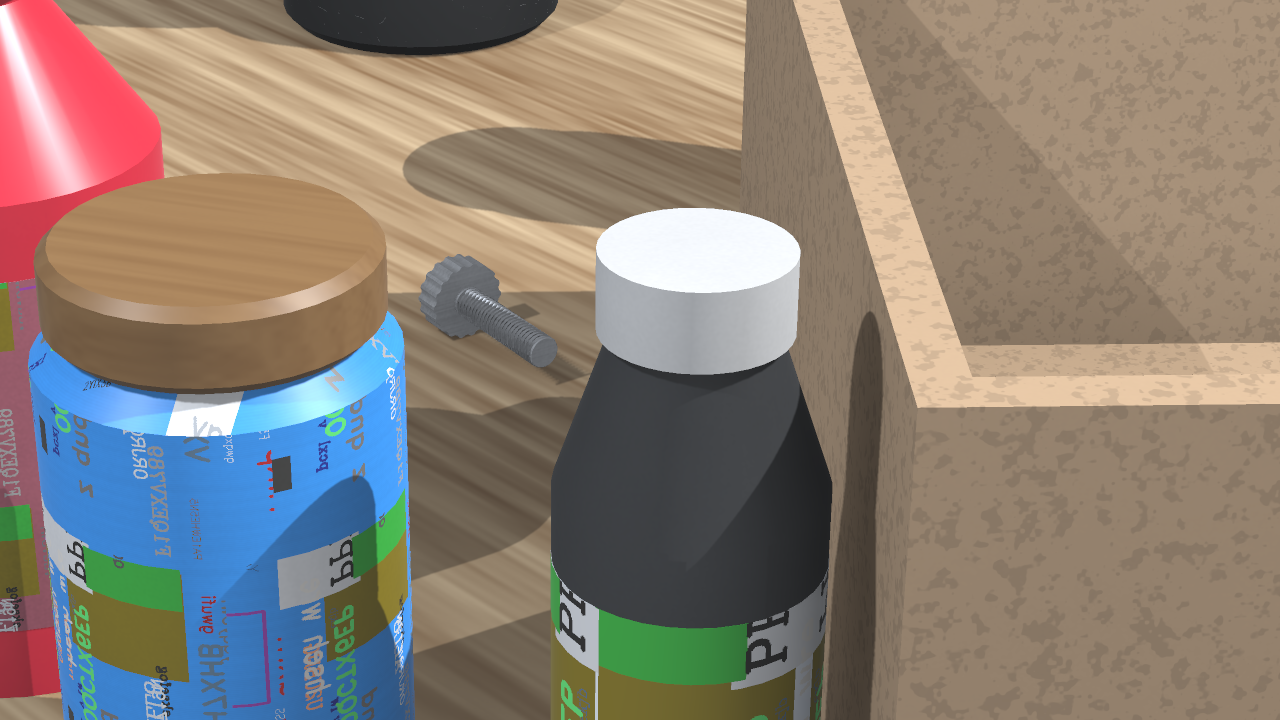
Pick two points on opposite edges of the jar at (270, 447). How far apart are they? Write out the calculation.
True size ≈ 5.9 cm
Opposite edges: (37, 454), (406, 443)
Size in the image = √((406 - 37)² + (454 - 443)²) = 369 px
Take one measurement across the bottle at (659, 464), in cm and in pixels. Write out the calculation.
True size ≈ 4.1 cm
Opposite edges: (555, 464), (826, 464)
Size in the image = 826 - 555 = 271 px
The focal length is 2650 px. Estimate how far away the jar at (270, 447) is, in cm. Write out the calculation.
Depth = focal length · true size / size in the image = 2650 · 5.9 / 369 = 42.4 cm
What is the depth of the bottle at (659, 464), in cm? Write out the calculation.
Depth = focal length · true size / size in the image = 2650 · 4.1 / 271 = 40.1 cm
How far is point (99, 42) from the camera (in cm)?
83.0
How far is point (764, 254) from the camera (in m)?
0.387
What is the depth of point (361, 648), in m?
0.439
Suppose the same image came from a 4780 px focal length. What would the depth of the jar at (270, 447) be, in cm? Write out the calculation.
Depth = focal length · true size / size in the image = 4780 · 5.9 / 369 = 76.4 cm
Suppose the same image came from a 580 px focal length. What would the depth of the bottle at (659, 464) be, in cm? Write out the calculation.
Depth = focal length · true size / size in the image = 580 · 4.1 / 271 = 8.8 cm
